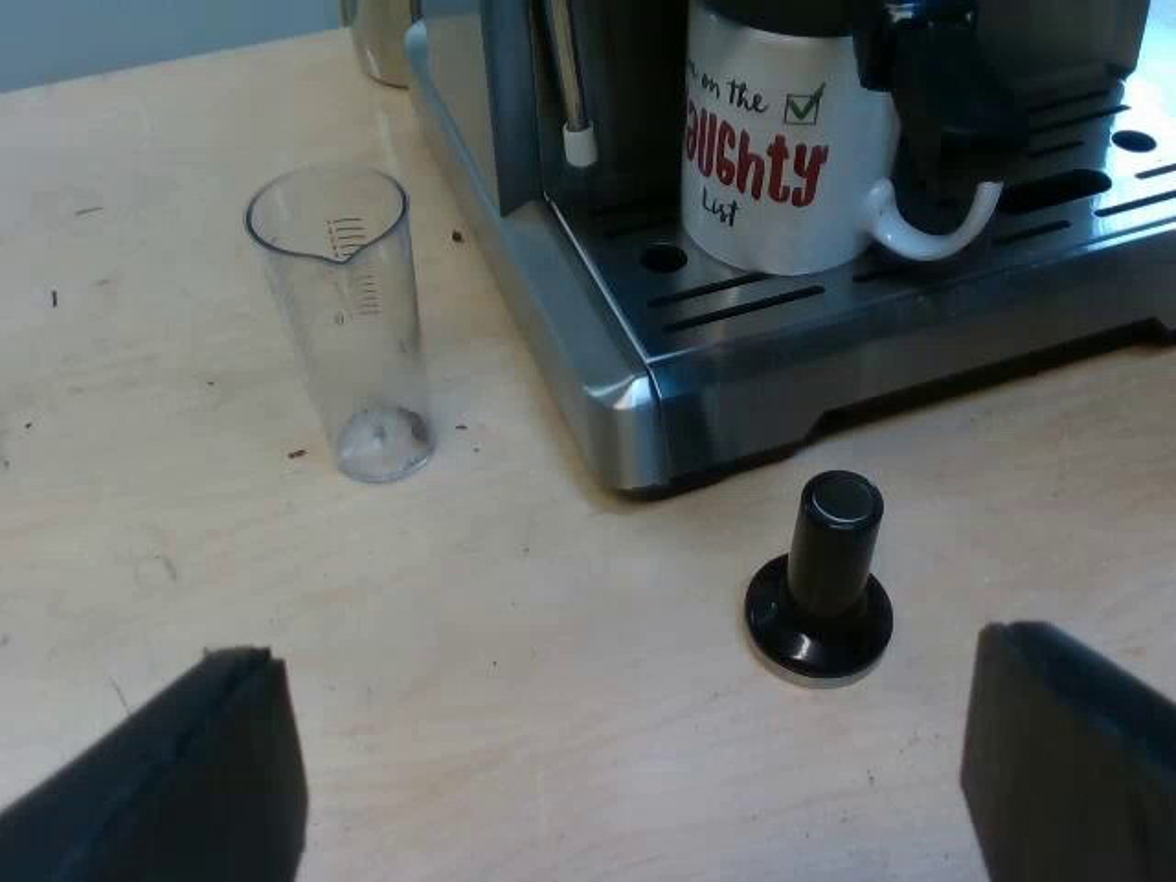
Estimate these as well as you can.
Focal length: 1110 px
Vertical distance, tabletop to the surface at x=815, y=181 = 10.0 cm
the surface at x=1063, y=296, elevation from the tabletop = 4.5 cm
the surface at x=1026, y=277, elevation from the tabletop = 5.3 cm
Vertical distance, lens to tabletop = 32.2 cm
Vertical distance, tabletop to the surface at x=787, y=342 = 5.4 cm
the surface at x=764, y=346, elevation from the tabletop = 5.4 cm
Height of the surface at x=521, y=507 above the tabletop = 0.0 cm
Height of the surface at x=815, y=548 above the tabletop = 5.4 cm
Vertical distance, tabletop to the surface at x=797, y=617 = 1.5 cm
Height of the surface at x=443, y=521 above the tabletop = 0.0 cm
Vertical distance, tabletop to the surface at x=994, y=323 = 4.3 cm
